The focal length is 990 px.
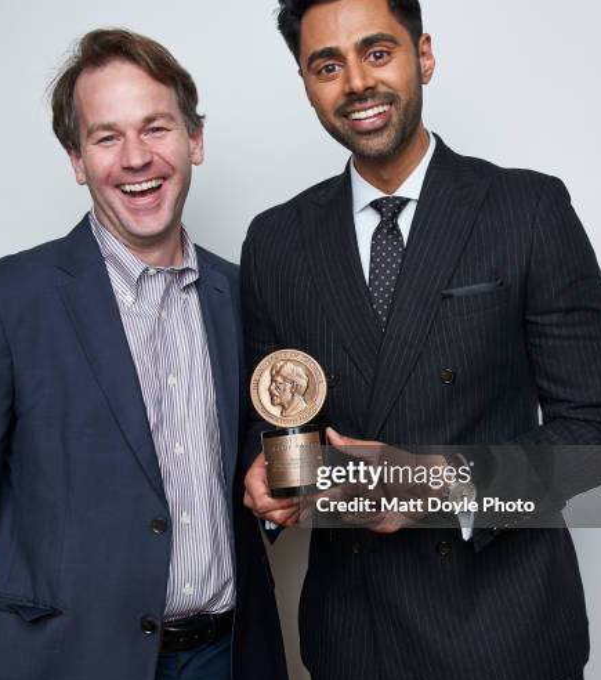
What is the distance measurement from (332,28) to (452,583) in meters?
1.43

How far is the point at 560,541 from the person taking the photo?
2514 millimetres

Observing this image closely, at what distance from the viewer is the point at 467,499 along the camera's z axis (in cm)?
235

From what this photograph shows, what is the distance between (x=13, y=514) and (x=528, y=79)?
2.35 meters

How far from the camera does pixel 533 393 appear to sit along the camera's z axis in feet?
8.34

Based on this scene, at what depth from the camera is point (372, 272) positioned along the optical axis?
253 cm

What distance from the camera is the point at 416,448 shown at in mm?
2398

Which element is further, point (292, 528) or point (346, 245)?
point (292, 528)

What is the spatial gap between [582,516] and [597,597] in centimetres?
47

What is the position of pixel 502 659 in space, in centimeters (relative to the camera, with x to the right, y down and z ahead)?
(48, 76, 237)

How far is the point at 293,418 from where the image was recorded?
7.84ft

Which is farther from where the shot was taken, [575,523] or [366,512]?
[575,523]

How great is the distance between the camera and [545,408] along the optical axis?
8.03ft

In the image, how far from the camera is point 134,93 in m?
2.67

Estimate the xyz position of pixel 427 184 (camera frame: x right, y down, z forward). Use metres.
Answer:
(0.32, -0.39, 2.52)

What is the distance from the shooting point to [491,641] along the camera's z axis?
238cm

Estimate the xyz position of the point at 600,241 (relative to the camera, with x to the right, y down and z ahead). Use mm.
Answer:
(1080, -356, 3614)

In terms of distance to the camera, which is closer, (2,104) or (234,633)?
(234,633)

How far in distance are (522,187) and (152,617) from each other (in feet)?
4.63

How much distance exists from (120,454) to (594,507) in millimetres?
1777

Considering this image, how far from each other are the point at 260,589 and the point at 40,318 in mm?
999
